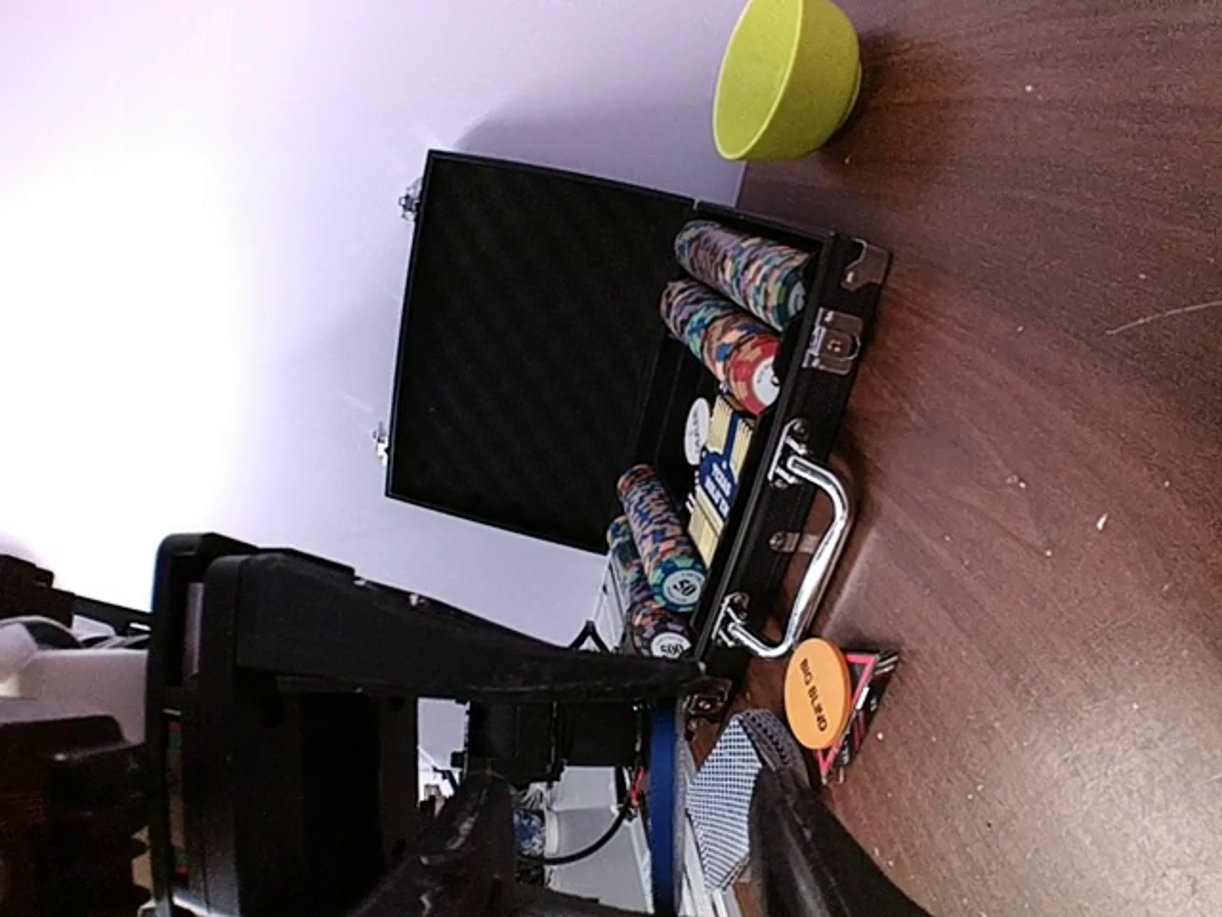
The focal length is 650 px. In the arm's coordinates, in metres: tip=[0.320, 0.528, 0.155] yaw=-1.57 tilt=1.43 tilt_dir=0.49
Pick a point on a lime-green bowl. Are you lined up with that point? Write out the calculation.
Lime-green bowl: pixel (791, 67)
Going straight down, the gripper lands at: (1128, 742)
Gap right in the image ~ 0.032 m (measured in the arm's xy plane; from this camera angle, the point appears left of the landing spot)
Gap up in the image ~ 0.283 m
Image right, in the arm's axes = (cos(yaw), sin(yaw)) = (cos(-1.57), sin(-1.57)) = (0.001, -1.000)
Image up, in the arm's axes = (-sin(yaw), cos(yaw)) = (1.000, 0.001)
Move = gap right * image right + gap up * image up = 0.032 * (0.001, -1.000) + 0.283 * (1.000, 0.001) = (0.283, -0.032) m
Target = tip + move = (0.320, 0.528) + (0.283, -0.032) = (0.603, 0.496) m
Distance to move = sqrt(0.283**2 + (-0.032)**2) = 0.285 m
Lined up (within 0.02 m)? 0.285 >= 0.02, so no
